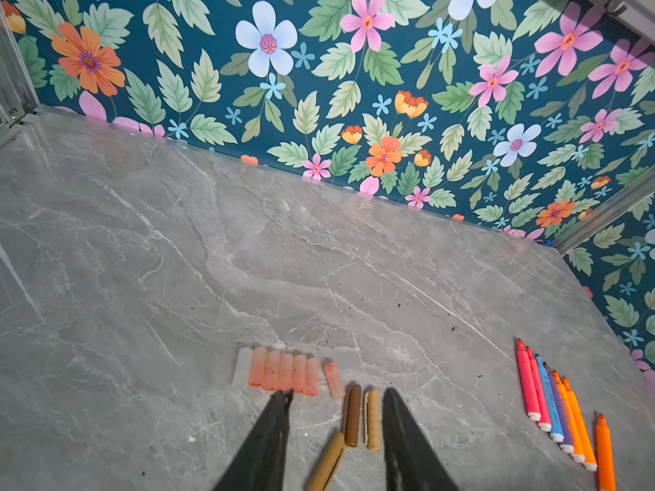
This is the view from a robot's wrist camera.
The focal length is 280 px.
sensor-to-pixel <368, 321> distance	15 inches
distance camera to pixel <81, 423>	9 inches
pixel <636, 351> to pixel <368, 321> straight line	26 inches
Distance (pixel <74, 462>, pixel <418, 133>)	24 inches
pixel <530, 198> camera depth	25 inches
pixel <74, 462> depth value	9 inches
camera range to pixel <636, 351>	23 inches
